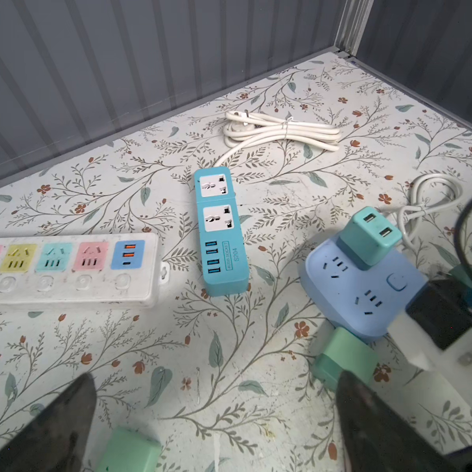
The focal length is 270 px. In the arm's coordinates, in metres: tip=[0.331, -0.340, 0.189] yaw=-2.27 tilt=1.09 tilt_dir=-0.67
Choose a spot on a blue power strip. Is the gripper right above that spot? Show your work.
Blue power strip: pixel (221, 238)
Going straight down, the gripper lands at: (224, 418)
Error right in the image ~ 0.003 m
Error up in the image ~ 0.158 m
Image right, in the arm's axes = (cos(yaw), sin(yaw)) = (cos(-2.27), sin(-2.27)) = (-0.644, -0.765)
Image up, in the arm's axes = (-sin(yaw), cos(yaw)) = (0.765, -0.644)
Move = error right * image right + error up * image up = 0.003 * (-0.644, -0.765) + 0.158 * (0.765, -0.644) = (0.119, -0.104) m
Target = tip + move = (0.331, -0.340) + (0.119, -0.104) = (0.450, -0.444) m
Length of the move = sqrt(0.119**2 + (-0.104)**2) = 0.158 m
Lined up (within 0.02 m)? 0.158 >= 0.02, so no
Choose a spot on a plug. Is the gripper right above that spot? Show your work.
Plug: pixel (368, 238)
Going straight down, the gripper lands at: (224, 418)
Error right in the image ~ 0.138 m
Error up in the image ~ 0.124 m
Image right, in the arm's axes = (cos(yaw), sin(yaw)) = (cos(-2.27), sin(-2.27)) = (-0.644, -0.765)
Image up, in the arm's axes = (-sin(yaw), cos(yaw)) = (0.765, -0.644)
Move = error right * image right + error up * image up = 0.138 * (-0.644, -0.765) + 0.124 * (0.765, -0.644) = (0.006, -0.185) m
Target = tip + move = (0.331, -0.340) + (0.006, -0.185) = (0.337, -0.525) m
Length of the move = sqrt(0.006**2 + (-0.185)**2) = 0.185 m
Lined up (within 0.02 m)? 0.185 >= 0.02, so no
